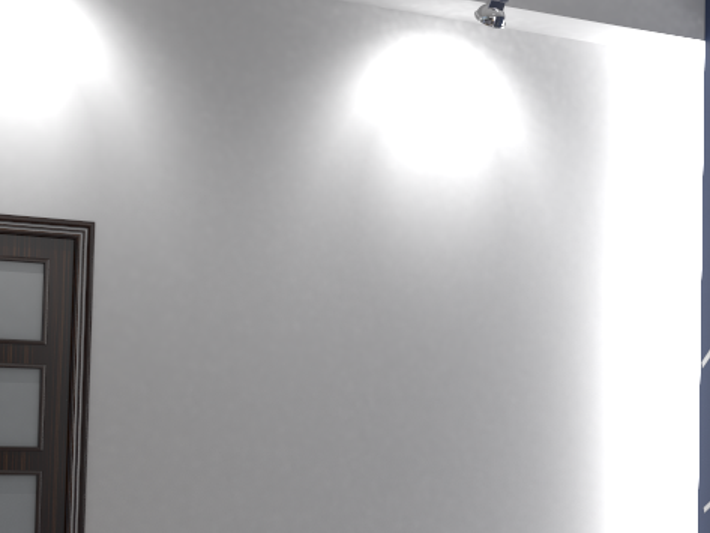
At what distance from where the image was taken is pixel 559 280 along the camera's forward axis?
6.67 meters

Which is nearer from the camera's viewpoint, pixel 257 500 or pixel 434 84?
pixel 257 500

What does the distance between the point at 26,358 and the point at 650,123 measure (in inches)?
134

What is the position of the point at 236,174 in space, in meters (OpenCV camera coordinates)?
(-0.53, -0.41, 6.10)

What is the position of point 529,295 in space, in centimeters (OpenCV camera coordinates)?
(87, 14, 660)

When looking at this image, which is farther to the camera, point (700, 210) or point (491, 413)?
point (700, 210)

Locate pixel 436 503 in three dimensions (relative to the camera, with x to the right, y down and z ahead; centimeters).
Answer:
(39, 114, 630)

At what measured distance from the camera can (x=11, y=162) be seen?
226 inches

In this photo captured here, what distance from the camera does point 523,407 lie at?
653cm

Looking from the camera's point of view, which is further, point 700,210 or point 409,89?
point 700,210

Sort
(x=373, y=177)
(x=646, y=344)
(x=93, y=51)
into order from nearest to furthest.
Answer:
(x=93, y=51), (x=373, y=177), (x=646, y=344)

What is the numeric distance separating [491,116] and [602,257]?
0.92 m

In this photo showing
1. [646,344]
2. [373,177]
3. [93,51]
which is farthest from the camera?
[646,344]

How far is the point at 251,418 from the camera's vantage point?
6.01 meters

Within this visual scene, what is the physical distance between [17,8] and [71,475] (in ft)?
6.52

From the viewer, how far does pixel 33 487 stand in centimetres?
567

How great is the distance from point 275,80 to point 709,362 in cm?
252

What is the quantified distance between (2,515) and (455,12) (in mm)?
3119

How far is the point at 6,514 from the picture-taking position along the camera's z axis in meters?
5.62

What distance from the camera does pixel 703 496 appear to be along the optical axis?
647 centimetres

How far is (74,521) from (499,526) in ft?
6.70

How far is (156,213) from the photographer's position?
5.95m

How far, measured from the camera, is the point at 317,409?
6130mm
